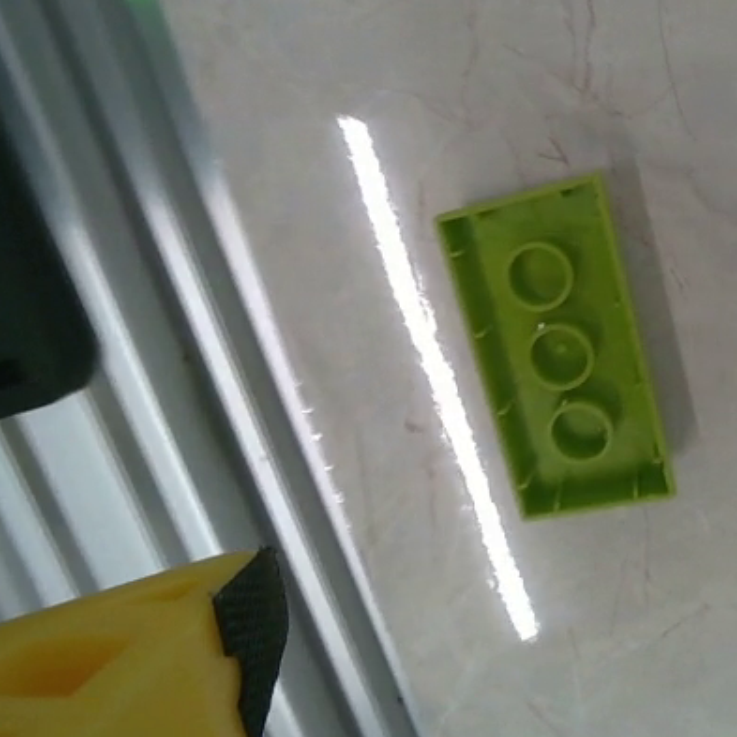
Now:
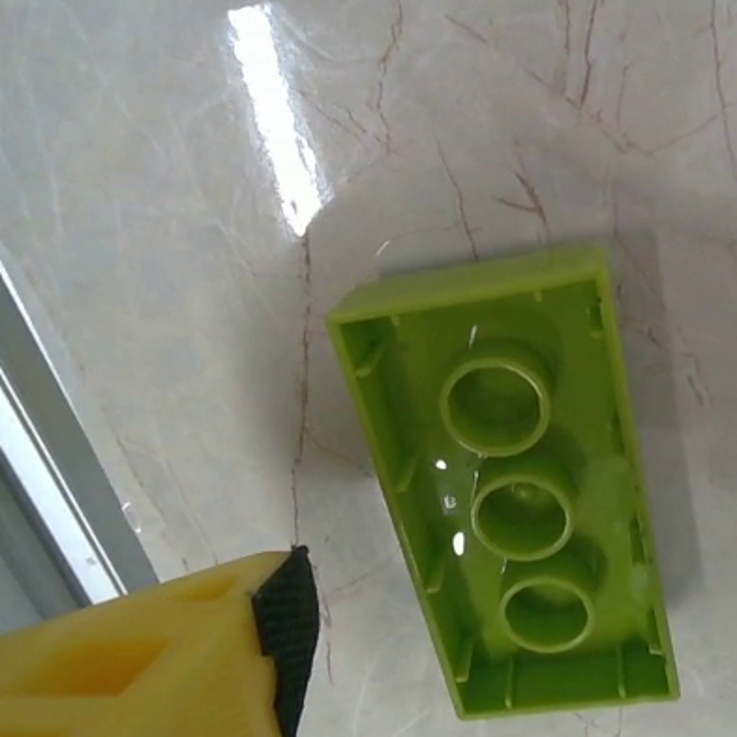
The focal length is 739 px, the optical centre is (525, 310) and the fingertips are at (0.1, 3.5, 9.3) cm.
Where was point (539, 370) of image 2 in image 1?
[563, 250]
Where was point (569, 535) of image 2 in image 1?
[591, 369]
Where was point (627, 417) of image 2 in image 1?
[625, 286]
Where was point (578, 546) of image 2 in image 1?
[599, 385]
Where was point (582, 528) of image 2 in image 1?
[601, 370]
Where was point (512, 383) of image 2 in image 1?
[549, 264]
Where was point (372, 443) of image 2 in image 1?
[461, 303]
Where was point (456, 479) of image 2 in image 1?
[516, 334]
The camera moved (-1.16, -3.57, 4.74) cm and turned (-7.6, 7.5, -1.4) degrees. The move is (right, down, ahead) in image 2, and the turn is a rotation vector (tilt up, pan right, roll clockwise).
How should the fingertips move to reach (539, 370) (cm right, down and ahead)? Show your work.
Match in image 1: (563, 250)
Lens distortion: small
With the camera's turn undone = (563, 250) rotated by (7.6, -7.5, 1.4) degrees = (468, 149)
Shift in y = 149 - 370 = -221 px
Pixels from centre = 149 - 310 = -161 px
Depth = (focal length * move down - pixels from centre * move ahead) / shift = (739 * (-3.57) - (-161) * 4.74) / (-221) = (-2638.23 - (-763.14)) / (-221) = -1875.09 / (-221) = 8.5 cm
Right of the camera = (x - centre x) * depth / focal length = (539 - 525) * 8.5 / 739 = 0.2 cm
Down from the camera = (y - centre y) * depth / focal length = (370 - 310) * 8.5 / 739 = 0.7 cm
From the fingertips = (right, down, depth) - fingertips = (0.2, 0.7, 8.5) - (0.1, 3.5, 9.3) = (0.1, -2.8, -0.8) cm
If I closed now, would that point be between the fingertips? no
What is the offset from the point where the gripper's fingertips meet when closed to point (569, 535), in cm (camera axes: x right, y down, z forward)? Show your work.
Match in image 1: (591, 369)
Lens distortion: small
With the camera's turn undone = (591, 369) rotated by (7.6, -7.5, 1.4) degrees = (494, 271)
Shift in y = 271 - 535 = -264 px
Pixels from centre = 271 - 310 = -39 px
Depth = (focal length * move down - pixels from centre * move ahead) / shift = (739 * (-3.57) - (-39) * 4.74) / (-264) = (-2638.23 - (-184.86)) / (-264) = -2453.37 / (-264) = 9.3 cm
Right of the camera = (x - centre x) * depth / focal length = (569 - 525) * 9.3 / 739 = 0.6 cm
Down from the camera = (y - centre y) * depth / focal length = (535 - 310) * 9.3 / 739 = 2.8 cm
From the fingertips = (right, down, depth) - fingertips = (0.6, 2.8, 9.3) - (0.1, 3.5, 9.3) = (0.5, -0.7, 0.0) cm
If I closed now, would that point be between the fingertips? yes
